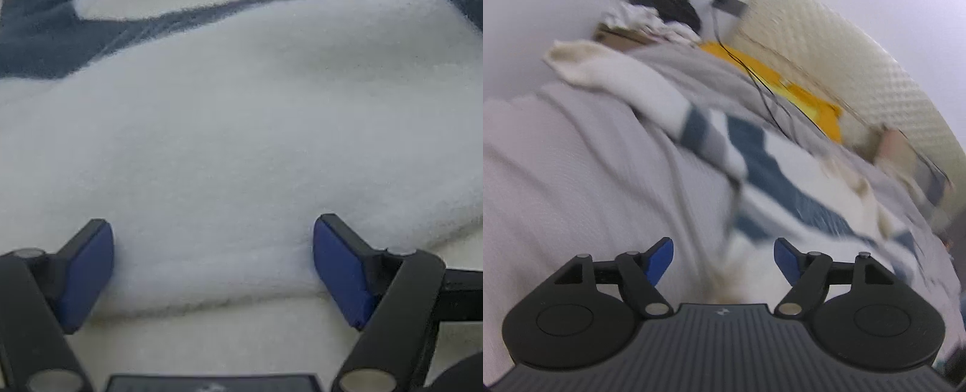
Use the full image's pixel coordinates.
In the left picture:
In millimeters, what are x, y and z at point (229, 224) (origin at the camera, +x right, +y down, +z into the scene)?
(-3, 8, 142)

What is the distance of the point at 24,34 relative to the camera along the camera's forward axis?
0.365 metres

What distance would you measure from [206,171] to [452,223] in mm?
70

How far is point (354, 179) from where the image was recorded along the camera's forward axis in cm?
14.3

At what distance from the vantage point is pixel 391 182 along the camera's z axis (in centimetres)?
14.2

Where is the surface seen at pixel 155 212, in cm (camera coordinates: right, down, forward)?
(-2.4, 0.5, 14.7)

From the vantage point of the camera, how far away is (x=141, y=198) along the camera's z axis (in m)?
0.150

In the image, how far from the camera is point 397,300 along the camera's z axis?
82 mm

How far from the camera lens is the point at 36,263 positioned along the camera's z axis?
9.7 cm

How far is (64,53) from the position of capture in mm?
333

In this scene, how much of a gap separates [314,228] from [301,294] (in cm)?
1.7

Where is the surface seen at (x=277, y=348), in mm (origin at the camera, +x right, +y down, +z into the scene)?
(9, 38, 126)

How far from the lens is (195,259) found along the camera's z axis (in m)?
0.140

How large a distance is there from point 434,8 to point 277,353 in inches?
5.09

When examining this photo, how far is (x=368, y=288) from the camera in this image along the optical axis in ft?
0.335

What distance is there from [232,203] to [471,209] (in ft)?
0.214
